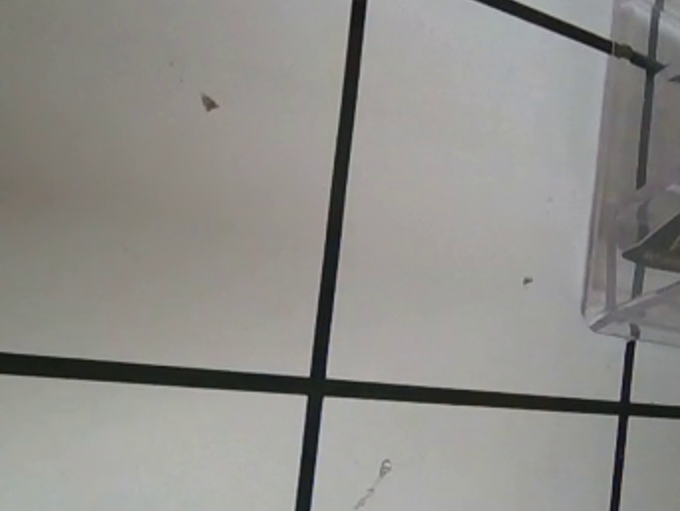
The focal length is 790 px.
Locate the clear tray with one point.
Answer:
(629, 164)

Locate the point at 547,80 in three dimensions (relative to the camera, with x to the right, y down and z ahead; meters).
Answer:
(0.055, -0.046, 0.210)

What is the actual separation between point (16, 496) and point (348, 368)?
7.3 cm

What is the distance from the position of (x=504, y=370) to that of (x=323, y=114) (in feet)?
0.259

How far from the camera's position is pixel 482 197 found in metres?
0.198

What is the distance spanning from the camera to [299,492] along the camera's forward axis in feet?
0.557

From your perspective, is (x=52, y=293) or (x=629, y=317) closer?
(x=52, y=293)

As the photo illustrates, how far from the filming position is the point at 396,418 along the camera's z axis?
7.20 inches

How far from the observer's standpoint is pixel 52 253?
5.79 inches

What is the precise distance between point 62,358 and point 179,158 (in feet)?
0.149

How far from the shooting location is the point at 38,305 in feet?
0.477

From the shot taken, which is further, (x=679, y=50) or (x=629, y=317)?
(x=679, y=50)

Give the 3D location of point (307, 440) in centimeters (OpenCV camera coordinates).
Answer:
(-0.7, 4.1, 17.1)

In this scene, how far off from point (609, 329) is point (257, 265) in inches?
4.19

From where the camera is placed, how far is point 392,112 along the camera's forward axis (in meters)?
0.185

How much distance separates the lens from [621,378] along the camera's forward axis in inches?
8.66

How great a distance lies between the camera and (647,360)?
22.6 cm

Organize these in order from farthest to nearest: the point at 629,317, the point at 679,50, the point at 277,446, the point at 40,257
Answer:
the point at 679,50 → the point at 629,317 → the point at 277,446 → the point at 40,257
